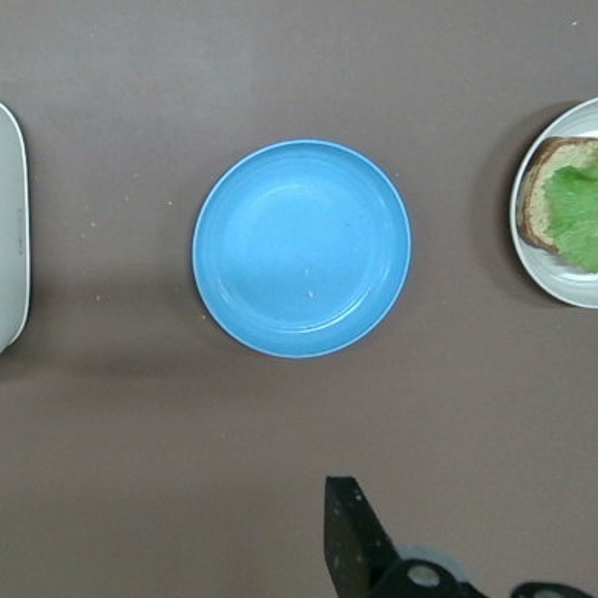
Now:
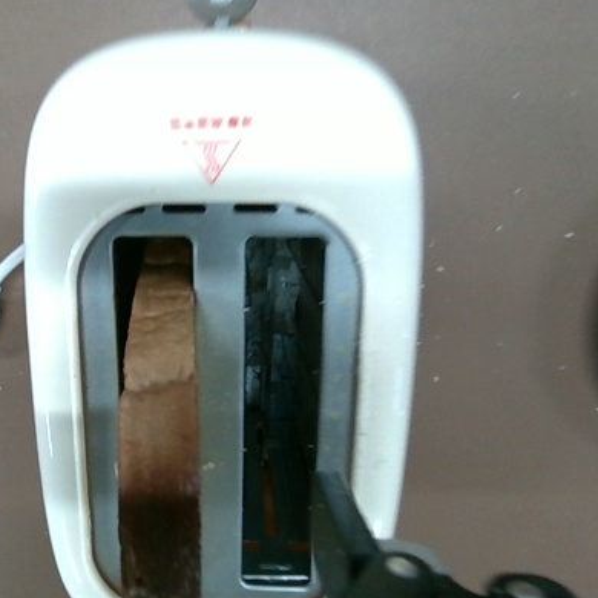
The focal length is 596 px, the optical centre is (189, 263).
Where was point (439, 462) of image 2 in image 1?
[107, 355]
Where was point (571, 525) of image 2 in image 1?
[196, 397]
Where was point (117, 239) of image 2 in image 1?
out of view
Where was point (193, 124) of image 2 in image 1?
out of view
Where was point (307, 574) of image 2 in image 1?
out of view
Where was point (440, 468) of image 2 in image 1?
[108, 359]
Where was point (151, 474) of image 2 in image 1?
out of view
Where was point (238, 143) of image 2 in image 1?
out of view
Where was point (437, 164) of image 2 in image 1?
[85, 158]
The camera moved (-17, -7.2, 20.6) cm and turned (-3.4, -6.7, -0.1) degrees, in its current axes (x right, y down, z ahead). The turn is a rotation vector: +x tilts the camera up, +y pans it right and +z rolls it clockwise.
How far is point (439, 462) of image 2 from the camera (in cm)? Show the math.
Same point in image 1: (107, 355)
Lens distortion: small
With the camera's turn undone = (107, 355) rotated by (3.4, 6.7, 0.1) degrees = (177, 318)
Disparity in x = 177 - 439 = -262 px
Pixels from centre = 177 - 189 = -12 px
Depth = (focal length * move right - pixels from centre * move ahead) / disparity = (596 * (-17) - (-12) * 20.6) / (-262) = (-10132 - (-247.2)) / (-262) = -9884.8 / (-262) = 37.7 cm
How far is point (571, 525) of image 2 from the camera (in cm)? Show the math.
Same point in image 1: (196, 397)
Lens distortion: small
With the camera's turn undone = (196, 397) rotated by (3.4, 6.7, 0.1) degrees = (265, 361)
Disparity in x = 265 - 571 = -306 px
Pixels from centre = 265 - 189 = 76 px
Depth = (focal length * move right - pixels from centre * move ahead) / disparity = (596 * (-17) - 76 * 20.6) / (-306) = (-10132 - 1565.6) / (-306) = -11697.6 / (-306) = 38.2 cm
